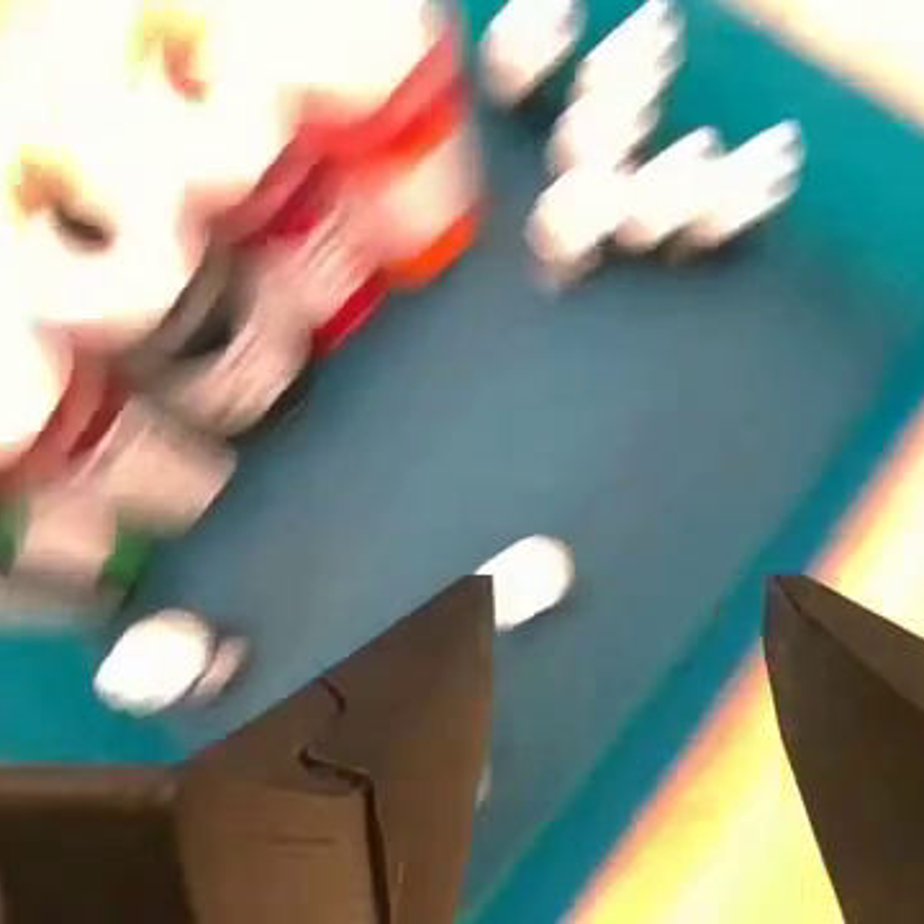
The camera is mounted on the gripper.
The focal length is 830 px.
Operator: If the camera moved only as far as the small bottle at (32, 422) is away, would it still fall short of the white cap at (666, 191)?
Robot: Yes.
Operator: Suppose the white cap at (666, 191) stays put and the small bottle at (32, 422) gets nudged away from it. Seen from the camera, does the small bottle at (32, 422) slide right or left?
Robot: Left.
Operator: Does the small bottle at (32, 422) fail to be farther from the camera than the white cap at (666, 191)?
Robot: Yes.
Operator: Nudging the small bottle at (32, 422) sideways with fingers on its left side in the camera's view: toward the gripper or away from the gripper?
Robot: Toward the gripper.
